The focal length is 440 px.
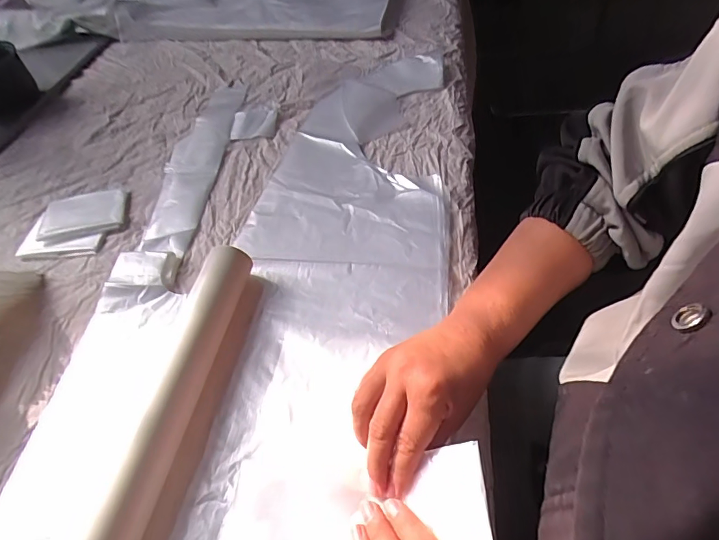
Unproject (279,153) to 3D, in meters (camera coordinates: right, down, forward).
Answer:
(-0.097, -0.140, 0.528)

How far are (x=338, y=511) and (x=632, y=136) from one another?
31.6 cm

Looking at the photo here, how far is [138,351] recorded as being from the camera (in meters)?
0.38

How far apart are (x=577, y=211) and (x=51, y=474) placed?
43.1cm

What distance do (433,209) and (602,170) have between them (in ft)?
0.53

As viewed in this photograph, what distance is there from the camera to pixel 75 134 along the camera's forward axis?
1.926 ft

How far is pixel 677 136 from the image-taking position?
0.25 m

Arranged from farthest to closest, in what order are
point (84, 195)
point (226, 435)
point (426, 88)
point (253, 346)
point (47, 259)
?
point (426, 88), point (84, 195), point (47, 259), point (253, 346), point (226, 435)

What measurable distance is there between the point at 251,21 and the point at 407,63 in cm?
29.9

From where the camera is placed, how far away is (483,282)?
338mm

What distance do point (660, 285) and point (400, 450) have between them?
177 mm

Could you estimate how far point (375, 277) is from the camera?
39.8cm

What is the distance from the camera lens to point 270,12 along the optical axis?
0.74m

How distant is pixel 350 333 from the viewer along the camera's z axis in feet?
1.21

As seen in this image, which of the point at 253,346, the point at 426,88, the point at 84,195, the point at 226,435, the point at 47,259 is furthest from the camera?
the point at 426,88

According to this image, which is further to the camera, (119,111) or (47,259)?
(119,111)

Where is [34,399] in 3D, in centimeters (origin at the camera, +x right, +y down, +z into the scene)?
(-26.2, 10.4, 35.1)

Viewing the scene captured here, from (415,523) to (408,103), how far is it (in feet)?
1.61

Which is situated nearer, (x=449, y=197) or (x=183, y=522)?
(x=183, y=522)

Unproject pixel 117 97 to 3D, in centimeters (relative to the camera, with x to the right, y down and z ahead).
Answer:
(-35.4, -25.2, 63.9)

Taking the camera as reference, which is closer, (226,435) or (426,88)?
(226,435)

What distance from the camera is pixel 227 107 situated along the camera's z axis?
588 millimetres

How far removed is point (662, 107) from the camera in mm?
267
